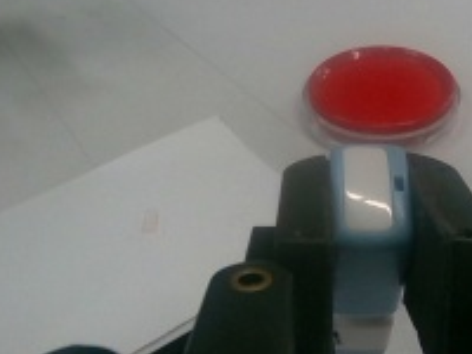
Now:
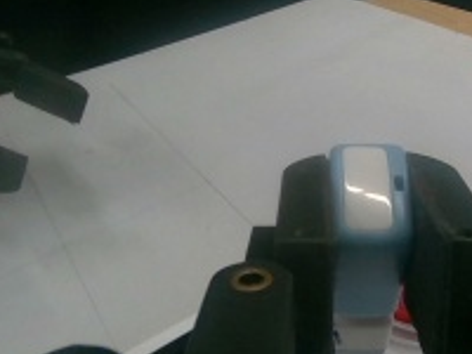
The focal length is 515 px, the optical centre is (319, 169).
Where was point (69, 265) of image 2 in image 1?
[45, 106]
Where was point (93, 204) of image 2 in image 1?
[66, 59]
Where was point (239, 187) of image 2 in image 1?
[209, 43]
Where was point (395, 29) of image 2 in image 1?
out of view
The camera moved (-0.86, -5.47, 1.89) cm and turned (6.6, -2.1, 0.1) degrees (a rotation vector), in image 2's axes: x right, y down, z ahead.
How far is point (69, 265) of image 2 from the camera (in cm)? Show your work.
Match in image 1: (45, 106)
Lens distortion: small
Without the rotation = (45, 106) rotated by (-6.6, 2.1, -0.1) degrees = (71, 167)
Shift in y = 167 - 265 = -98 px
Pixels from centre = 167 - 169 = -2 px
Depth = (focal length · move down - pixels from centre · move ahead) / shift = (515 · (-5.47) - (-2) · 1.89) / (-98) = (-2817.05 - (-3.78)) / (-98) = -2813.27 / (-98) = 28.7 cm
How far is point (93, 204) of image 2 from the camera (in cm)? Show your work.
Match in image 1: (66, 59)
Lens distortion: small
Without the rotation = (66, 59) rotated by (-6.6, 2.1, -0.1) degrees = (93, 122)
Shift in y = 122 - 204 = -82 px
Pixels from centre = 122 - 169 = -47 px
Depth = (focal length · move down - pixels from centre · move ahead) / shift = (515 · (-5.47) - (-47) · 1.89) / (-82) = (-2817.05 - (-88.83)) / (-82) = -2728.22 / (-82) = 33.3 cm
